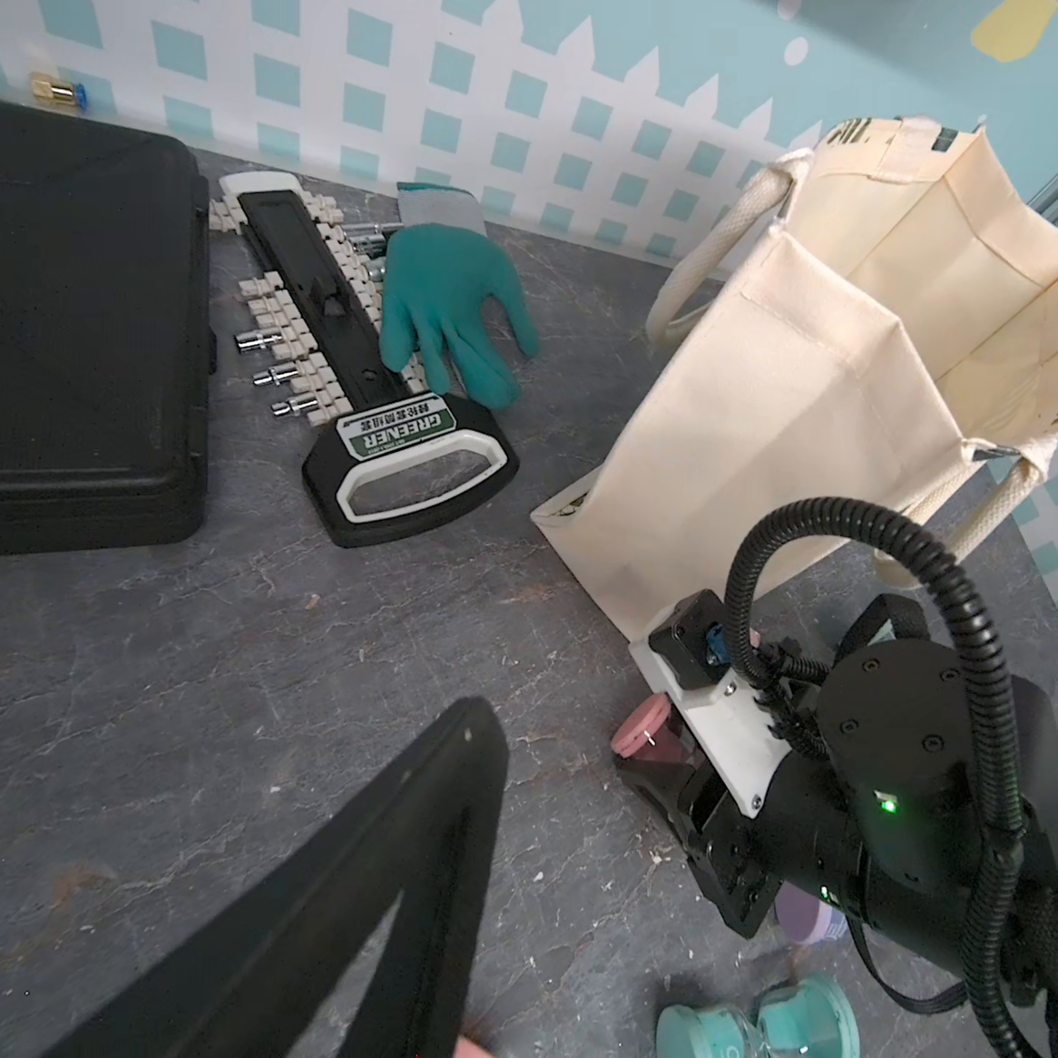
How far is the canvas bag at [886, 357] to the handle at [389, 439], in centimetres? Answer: 28.0 cm
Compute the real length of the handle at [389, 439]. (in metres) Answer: 0.123 m
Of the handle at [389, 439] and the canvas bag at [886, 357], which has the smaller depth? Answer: The canvas bag
